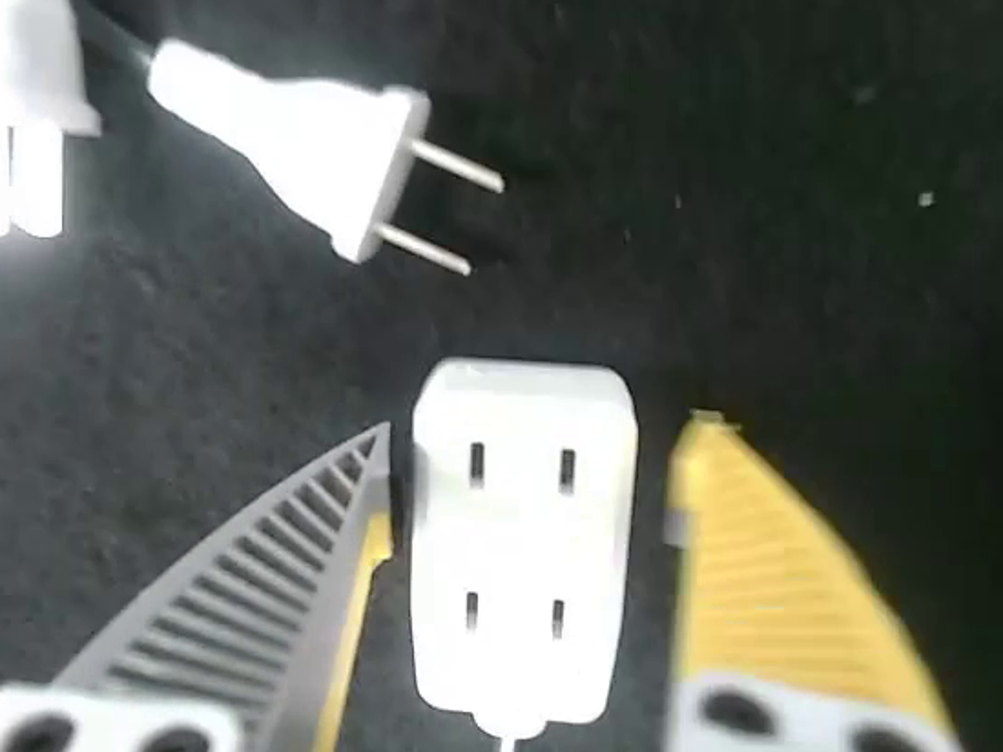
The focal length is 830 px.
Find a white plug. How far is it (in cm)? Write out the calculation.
Position in the image: (526, 446)
Opposite edges: (413, 562), (626, 564)
Size in pixels = √((626 − 413)² + (564 − 562)²) = 213 px
True size ≈ 2.9 cm
Distance = focal length × true size / size in pixels = 830 × 2.9 / 213 = 11.3 cm
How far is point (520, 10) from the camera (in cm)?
11.8
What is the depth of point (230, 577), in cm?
9.5
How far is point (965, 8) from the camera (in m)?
0.111
